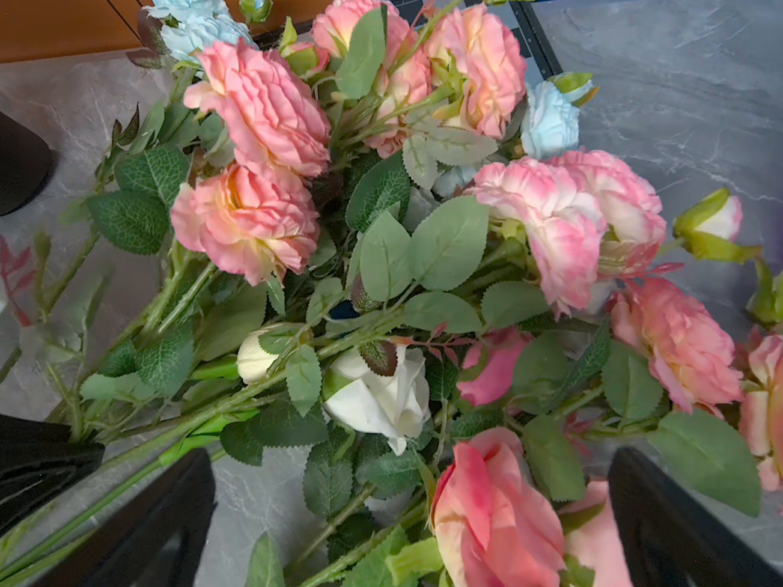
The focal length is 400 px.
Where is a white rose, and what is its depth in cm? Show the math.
Location: (381, 404)
Opposite edges: (335, 360), (429, 414)
Size in pixels = √((429 − 335)² + (414 − 360)²) = 108 px
Real size ≈ 5.6 cm
Distance = focal length × real size ÷ size in pixels = 400 × 5.6 ÷ 108 = 20.7 cm
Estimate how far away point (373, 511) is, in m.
0.235
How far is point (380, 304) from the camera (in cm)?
21.0
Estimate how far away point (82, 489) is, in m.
0.270
